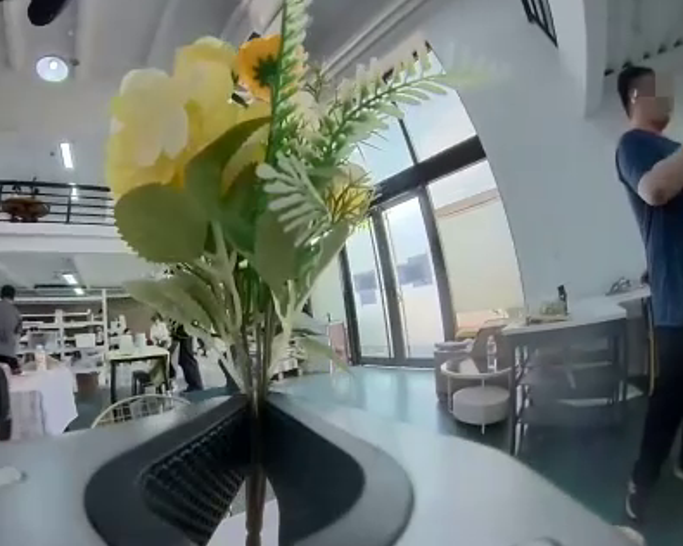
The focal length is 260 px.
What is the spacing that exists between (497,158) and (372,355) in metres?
3.09

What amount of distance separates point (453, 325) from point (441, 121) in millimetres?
2622

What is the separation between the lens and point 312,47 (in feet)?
12.16

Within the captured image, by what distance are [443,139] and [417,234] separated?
130.7cm

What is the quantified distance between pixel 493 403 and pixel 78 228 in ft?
18.62

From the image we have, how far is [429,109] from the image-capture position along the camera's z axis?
11.039 feet

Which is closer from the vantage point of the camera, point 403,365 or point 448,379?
point 448,379

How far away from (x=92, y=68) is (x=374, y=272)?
250.16 inches

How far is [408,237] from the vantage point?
3.81m

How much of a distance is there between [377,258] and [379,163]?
1.46m

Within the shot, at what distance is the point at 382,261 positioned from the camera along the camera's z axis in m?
4.03

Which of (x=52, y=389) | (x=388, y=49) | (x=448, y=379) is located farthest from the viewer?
(x=388, y=49)

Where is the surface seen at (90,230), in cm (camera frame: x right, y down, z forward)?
(-404.1, -72.0, 298.2)

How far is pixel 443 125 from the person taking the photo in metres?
3.27

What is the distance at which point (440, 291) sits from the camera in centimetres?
349.3

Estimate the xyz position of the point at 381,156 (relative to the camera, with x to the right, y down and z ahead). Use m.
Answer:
(0.670, -1.785, 3.968)

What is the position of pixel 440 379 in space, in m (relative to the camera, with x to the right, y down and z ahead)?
(0.971, 0.995, 2.468)

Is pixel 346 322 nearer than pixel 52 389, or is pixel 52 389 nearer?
pixel 52 389

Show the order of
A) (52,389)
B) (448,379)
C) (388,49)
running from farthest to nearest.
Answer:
(388,49) → (448,379) → (52,389)

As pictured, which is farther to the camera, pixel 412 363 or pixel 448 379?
pixel 412 363

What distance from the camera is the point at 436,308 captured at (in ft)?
11.62

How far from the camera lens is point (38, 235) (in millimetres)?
2327

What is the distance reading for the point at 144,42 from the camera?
275.6cm
